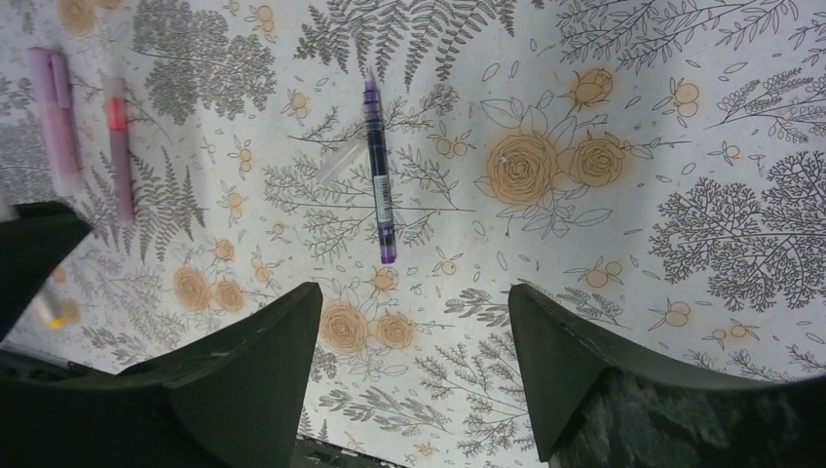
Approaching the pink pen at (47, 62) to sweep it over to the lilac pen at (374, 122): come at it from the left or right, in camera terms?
left

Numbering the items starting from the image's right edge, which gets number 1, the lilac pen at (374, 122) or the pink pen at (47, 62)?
the lilac pen

